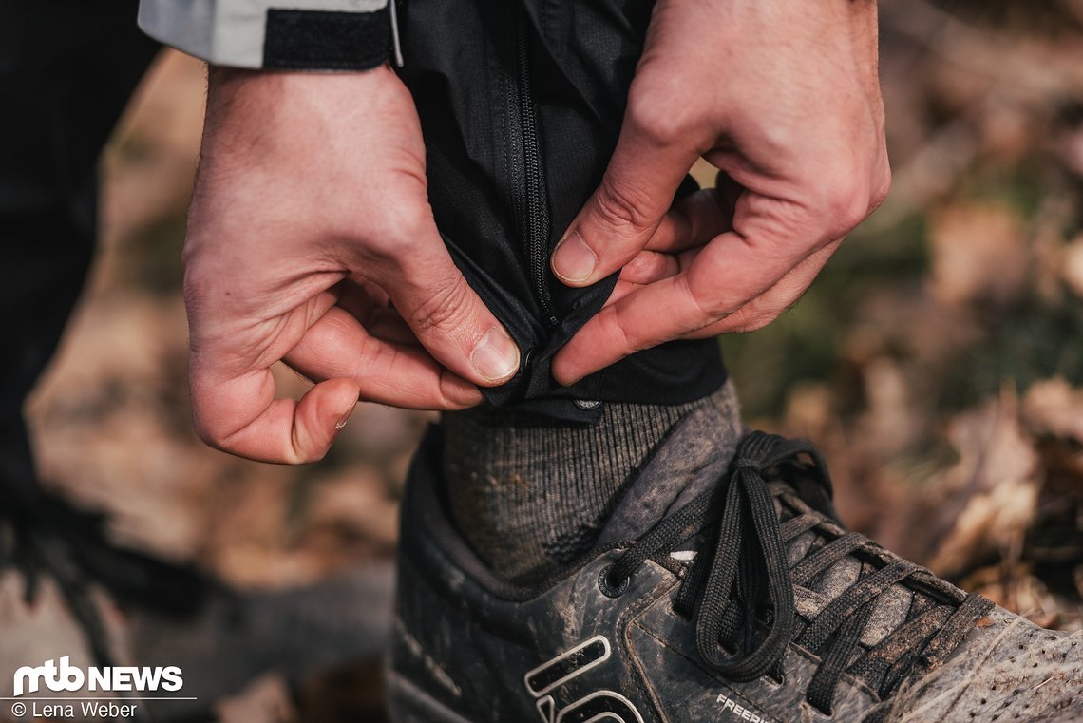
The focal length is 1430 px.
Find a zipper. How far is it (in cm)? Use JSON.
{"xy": [531, 179], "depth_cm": 49.6}
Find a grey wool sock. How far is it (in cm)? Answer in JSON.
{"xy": [551, 476], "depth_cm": 55.1}
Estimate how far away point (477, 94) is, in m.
0.489
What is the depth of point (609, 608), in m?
0.513
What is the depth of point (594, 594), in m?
0.517
